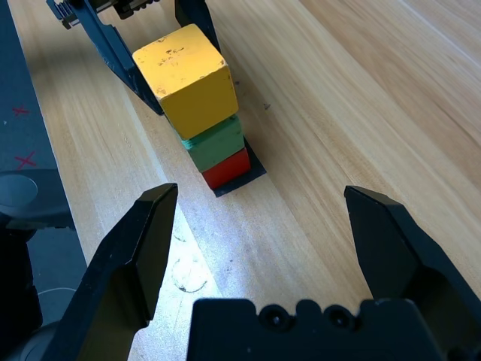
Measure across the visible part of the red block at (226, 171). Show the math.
True size ≈ 4.0 cm
Edge pixels: (207, 182), (249, 158)
Size in the image = √((249 - 207)² + (182 - 158)²) = 48 px
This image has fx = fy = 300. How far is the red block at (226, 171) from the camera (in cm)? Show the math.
Depth = focal length × true size / size in the image = 300 × 4.0 / 48 = 25.0 cm
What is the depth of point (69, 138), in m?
0.300
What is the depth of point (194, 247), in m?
0.243
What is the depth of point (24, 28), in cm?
37.6
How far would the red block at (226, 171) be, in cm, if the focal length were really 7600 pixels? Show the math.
Depth = focal length × true size / size in the image = 7600 × 4.0 / 48 = 633.3 cm
